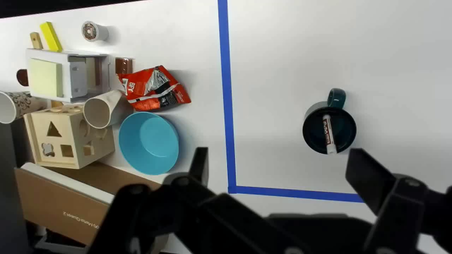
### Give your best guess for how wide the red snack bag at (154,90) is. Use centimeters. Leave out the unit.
10.0

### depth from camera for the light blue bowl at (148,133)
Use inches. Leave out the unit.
29.6

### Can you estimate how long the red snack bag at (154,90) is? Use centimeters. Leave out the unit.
14.5

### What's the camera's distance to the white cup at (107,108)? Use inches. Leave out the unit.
28.0

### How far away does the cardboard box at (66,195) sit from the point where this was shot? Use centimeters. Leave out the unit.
69.9

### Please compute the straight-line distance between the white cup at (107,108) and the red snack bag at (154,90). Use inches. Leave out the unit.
6.6

